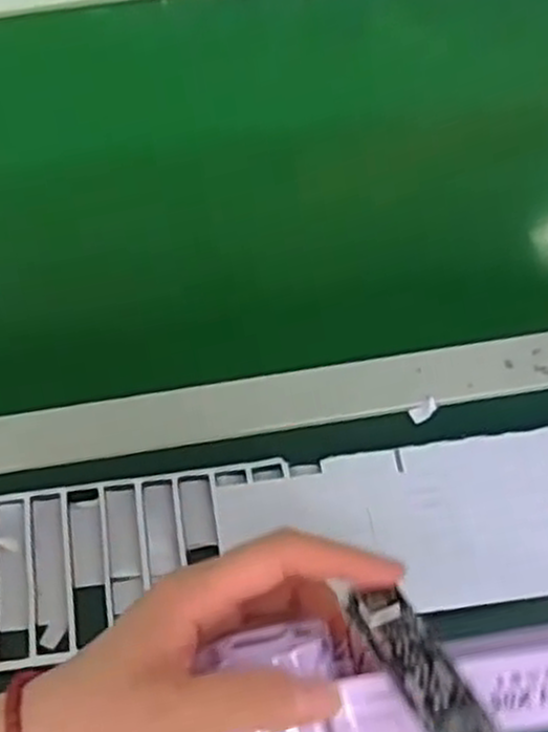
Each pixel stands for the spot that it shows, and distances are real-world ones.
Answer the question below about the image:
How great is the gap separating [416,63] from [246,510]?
0.583 metres

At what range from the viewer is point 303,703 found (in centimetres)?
27.8

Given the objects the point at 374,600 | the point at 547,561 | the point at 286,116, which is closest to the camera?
the point at 374,600

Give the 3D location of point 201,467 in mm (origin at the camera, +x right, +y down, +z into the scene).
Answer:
(-46, 65, 527)

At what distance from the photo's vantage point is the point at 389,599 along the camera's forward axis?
307 millimetres

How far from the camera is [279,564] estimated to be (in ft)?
1.034

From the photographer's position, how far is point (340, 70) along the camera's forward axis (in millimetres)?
888

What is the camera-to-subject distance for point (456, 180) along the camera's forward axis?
0.985 m

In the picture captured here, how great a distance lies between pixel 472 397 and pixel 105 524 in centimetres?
25.4

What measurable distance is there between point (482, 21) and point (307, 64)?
0.620 ft

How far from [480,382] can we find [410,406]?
0.052 m

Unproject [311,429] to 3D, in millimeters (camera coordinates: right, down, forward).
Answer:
(23, 43, 548)

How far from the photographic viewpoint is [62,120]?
1.309m

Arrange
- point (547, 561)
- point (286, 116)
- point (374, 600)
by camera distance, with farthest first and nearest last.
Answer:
point (286, 116) → point (547, 561) → point (374, 600)

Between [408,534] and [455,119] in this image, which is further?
[455,119]

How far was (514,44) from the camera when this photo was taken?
3.122 ft

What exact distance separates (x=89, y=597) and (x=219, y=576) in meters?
0.193

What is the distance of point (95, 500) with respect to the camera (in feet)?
1.671

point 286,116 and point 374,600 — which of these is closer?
point 374,600

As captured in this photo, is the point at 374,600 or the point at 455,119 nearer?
the point at 374,600

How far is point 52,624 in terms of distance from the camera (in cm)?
47.0

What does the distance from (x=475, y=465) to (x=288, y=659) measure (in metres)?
0.262

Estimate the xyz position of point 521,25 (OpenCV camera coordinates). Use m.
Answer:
(0.244, -0.335, 0.944)
